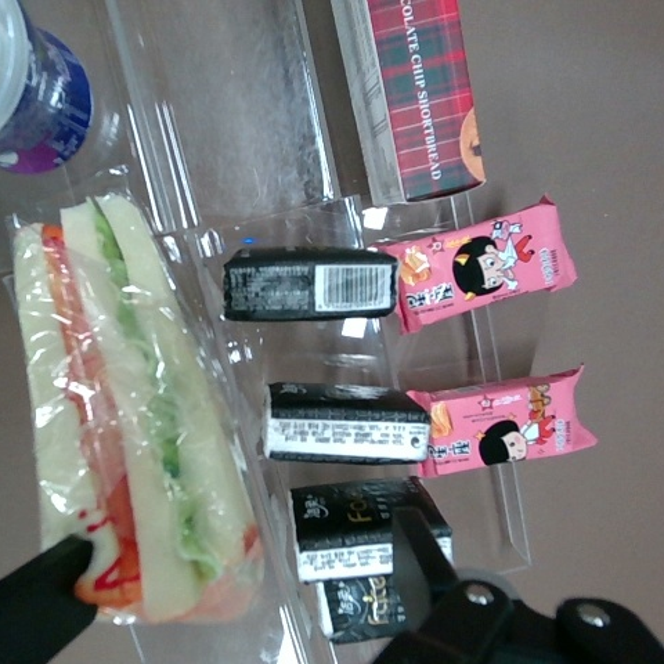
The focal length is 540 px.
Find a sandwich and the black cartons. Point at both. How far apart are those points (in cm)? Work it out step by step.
Sandwich: at (129, 415), depth ≈ 14.4 cm
Black cartons: at (346, 422), depth ≈ 23.6 cm
Offset across the image ≈ 7.2 cm
Depth offset = 23.6 - 14.4 = 9.2 cm
Straight-line distance = √(offset across the image² + depth offset²) = √(7.2² + 9.2²) = 11.7 cm
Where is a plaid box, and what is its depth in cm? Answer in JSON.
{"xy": [418, 90], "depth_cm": 23.9}
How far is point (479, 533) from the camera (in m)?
0.409
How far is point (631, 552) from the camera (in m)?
0.424
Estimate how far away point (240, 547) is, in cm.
13.0
